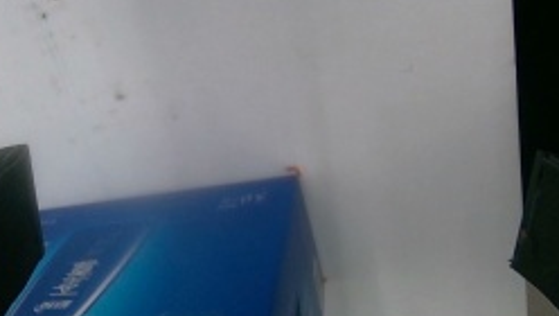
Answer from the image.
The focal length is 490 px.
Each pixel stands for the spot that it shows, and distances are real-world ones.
**Question:** Between pixel x=181, y=276 and pixel x=251, y=165, what's the distance?
**Answer:** 0.115 meters.

**Question:** what depth is the blue box at pixel x=172, y=267 at
**Answer:** 0.275 meters.

**Question:** From the camera's point of view, which is nearer: pixel x=181, y=276 or the white sheet at pixel x=258, y=46?
**Answer:** Pixel x=181, y=276.

**Question:** dist pixel x=413, y=68 to the blue box at pixel x=172, y=267?
**Answer:** 0.191 meters.

**Question:** distance camera pixel x=413, y=68
**Answer:** 0.317 meters.

**Question:** Depth to pixel x=231, y=165, please.
**Answer:** 0.359 meters.

**Question:** From the viewpoint of this shot, is pixel x=355, y=206 under 0.3 meters away? (Y/N)
**Answer:** N.

**Question:** How far from pixel x=355, y=206 is the white sheet at pixel x=258, y=46?
**Answer:** 0.135 meters.

